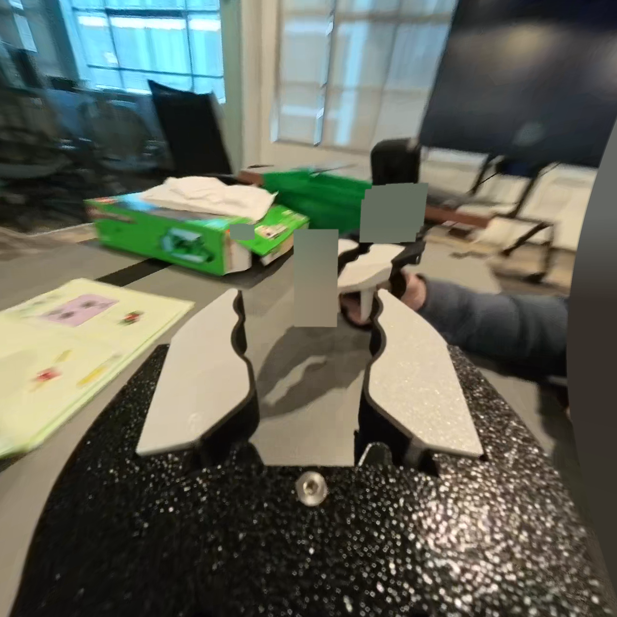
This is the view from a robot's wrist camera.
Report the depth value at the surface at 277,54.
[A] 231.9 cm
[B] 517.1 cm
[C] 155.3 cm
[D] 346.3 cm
[D] 346.3 cm
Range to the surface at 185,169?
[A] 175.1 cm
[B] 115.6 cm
[B] 115.6 cm
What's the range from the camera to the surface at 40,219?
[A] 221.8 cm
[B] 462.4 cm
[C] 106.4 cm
[A] 221.8 cm
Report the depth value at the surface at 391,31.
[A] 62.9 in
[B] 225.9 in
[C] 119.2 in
[C] 119.2 in
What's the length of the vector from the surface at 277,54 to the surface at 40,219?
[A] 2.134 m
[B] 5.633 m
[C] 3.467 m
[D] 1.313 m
[C] 3.467 m
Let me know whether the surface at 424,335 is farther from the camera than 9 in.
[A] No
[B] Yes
[A] No
